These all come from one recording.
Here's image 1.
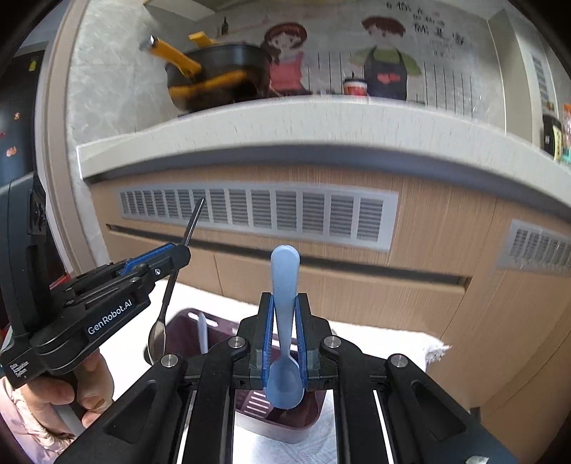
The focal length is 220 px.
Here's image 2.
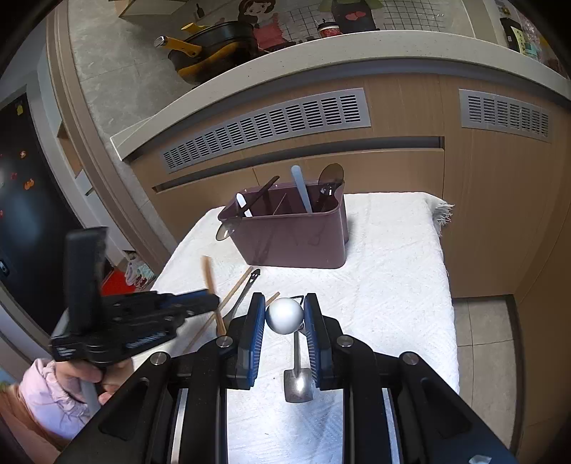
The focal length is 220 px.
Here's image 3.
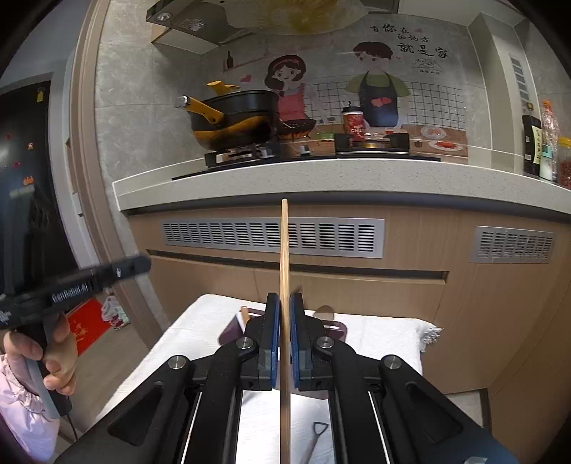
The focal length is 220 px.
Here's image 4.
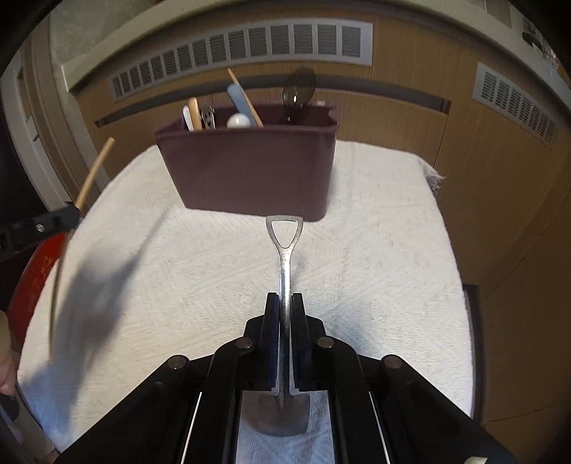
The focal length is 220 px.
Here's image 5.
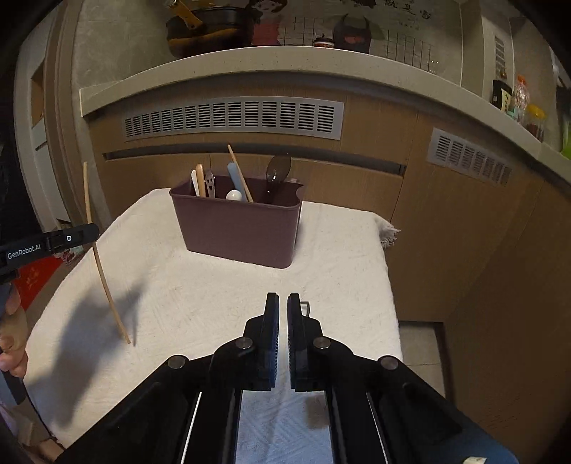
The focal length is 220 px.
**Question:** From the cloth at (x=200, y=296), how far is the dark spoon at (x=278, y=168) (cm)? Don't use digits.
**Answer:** Twenty-one centimetres

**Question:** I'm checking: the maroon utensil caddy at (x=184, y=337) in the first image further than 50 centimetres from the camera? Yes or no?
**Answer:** No

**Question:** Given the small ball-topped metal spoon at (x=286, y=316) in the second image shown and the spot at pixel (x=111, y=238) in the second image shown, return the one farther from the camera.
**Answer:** The spot at pixel (x=111, y=238) in the second image shown

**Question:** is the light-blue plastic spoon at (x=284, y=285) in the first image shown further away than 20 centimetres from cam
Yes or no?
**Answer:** No

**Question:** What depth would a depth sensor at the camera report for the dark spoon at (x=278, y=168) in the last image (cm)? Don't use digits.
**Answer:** Thirty centimetres

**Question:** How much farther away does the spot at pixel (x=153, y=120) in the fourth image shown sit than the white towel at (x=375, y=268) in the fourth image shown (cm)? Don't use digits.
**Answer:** Twenty centimetres

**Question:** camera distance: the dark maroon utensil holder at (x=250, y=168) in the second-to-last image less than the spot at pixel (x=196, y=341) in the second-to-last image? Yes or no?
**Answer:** No

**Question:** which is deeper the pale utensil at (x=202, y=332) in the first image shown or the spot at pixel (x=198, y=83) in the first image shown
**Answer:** The spot at pixel (x=198, y=83) in the first image shown

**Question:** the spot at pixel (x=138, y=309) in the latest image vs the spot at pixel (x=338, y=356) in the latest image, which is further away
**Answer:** The spot at pixel (x=138, y=309) in the latest image

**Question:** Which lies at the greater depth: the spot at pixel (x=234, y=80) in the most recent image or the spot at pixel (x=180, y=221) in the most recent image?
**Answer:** The spot at pixel (x=234, y=80) in the most recent image

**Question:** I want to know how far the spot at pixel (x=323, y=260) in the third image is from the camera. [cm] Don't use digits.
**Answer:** Forty-four centimetres

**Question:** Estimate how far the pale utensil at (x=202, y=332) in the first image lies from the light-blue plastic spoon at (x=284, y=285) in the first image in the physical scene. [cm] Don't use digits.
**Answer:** Sixteen centimetres

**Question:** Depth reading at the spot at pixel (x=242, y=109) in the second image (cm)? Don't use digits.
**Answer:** Forty-one centimetres

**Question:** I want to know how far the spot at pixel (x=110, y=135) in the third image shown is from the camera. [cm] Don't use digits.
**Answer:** Fifty-one centimetres

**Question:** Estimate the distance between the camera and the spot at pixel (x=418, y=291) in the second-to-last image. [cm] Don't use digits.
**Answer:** Seventeen centimetres

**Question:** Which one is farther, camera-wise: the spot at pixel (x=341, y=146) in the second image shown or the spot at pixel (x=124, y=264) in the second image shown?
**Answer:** The spot at pixel (x=124, y=264) in the second image shown

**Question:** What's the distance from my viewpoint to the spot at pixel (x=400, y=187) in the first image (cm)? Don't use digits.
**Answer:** Twenty-three centimetres

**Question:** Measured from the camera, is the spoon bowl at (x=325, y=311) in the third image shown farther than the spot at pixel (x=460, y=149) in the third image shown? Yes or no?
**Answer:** No

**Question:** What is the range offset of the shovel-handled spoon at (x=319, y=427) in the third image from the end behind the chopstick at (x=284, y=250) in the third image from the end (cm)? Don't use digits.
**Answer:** Nine centimetres

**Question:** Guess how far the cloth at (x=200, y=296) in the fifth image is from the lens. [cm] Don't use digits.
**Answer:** Twenty-seven centimetres

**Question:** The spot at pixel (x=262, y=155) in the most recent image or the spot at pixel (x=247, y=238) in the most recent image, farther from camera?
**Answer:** The spot at pixel (x=262, y=155) in the most recent image

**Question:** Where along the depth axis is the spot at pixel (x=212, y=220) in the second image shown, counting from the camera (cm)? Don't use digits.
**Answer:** Fifty-six centimetres

